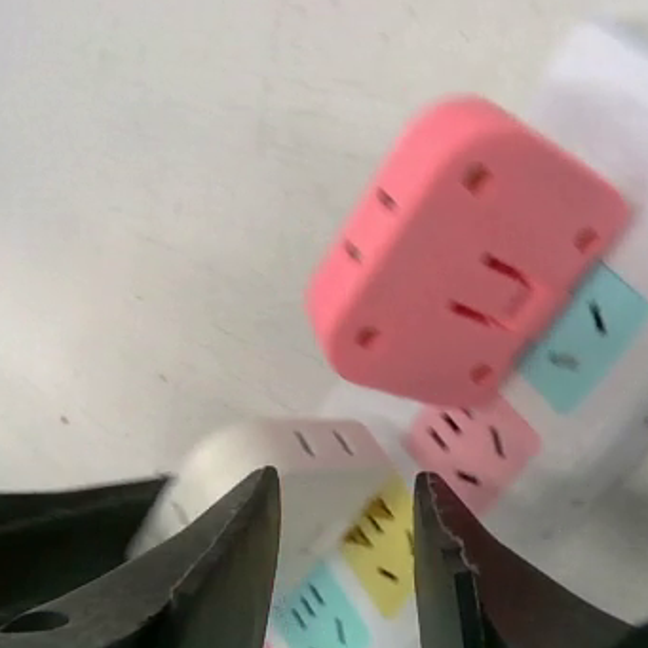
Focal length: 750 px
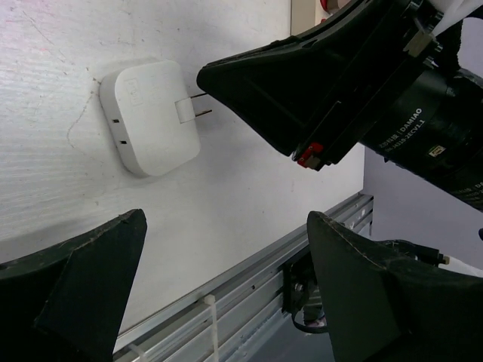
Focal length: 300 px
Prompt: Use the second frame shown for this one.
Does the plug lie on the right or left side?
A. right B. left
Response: B

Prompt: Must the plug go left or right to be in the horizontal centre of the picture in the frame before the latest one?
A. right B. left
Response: B

